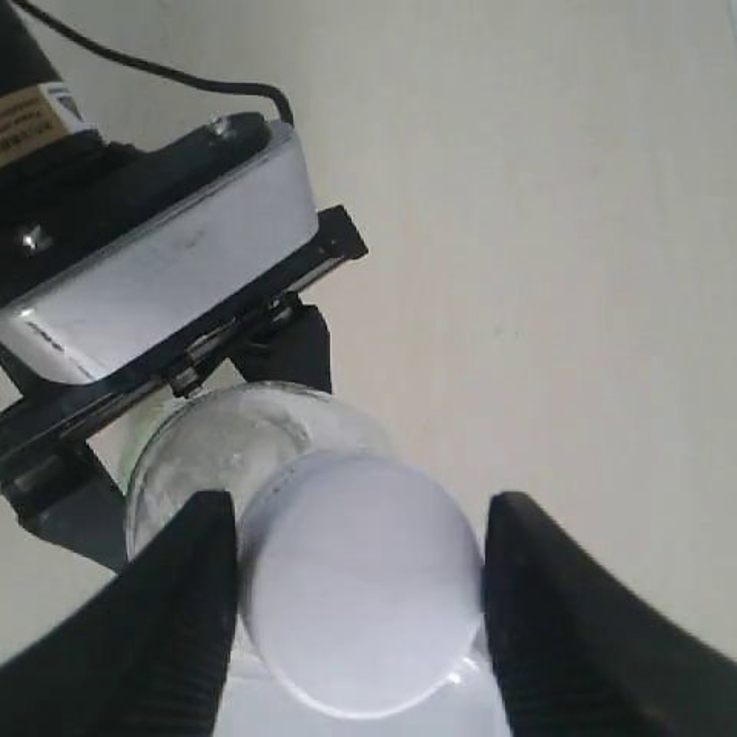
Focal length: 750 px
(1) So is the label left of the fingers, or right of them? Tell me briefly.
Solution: Left, no doubt.
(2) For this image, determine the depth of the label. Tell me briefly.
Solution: 0.195 m.
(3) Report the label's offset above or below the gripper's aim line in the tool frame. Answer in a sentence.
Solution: I'd say 0.057 m up.
